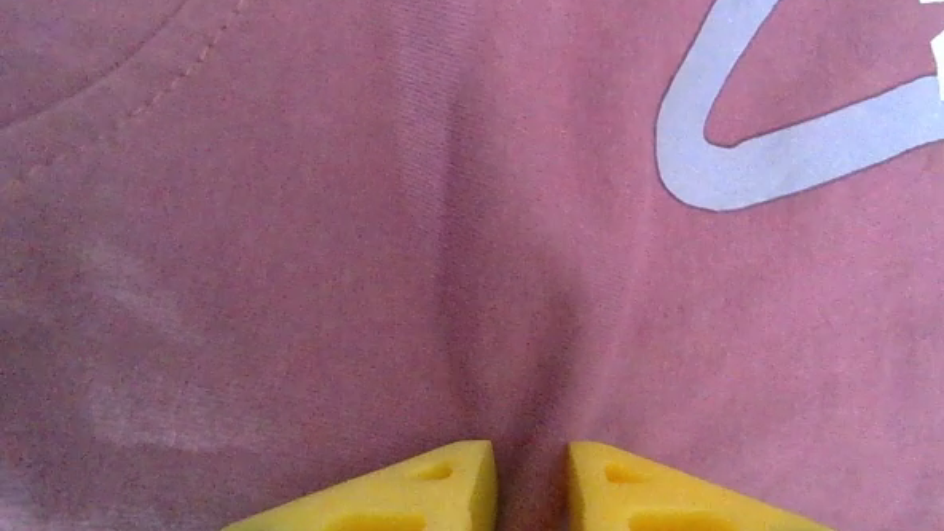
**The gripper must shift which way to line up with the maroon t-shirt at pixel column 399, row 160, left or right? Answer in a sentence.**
Relative to the gripper, the maroon t-shirt at pixel column 399, row 160 is on the left.

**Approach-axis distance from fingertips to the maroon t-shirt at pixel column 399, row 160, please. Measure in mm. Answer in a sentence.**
The along-axis distance from the fingertips to the maroon t-shirt at pixel column 399, row 160 works out to 18 mm.

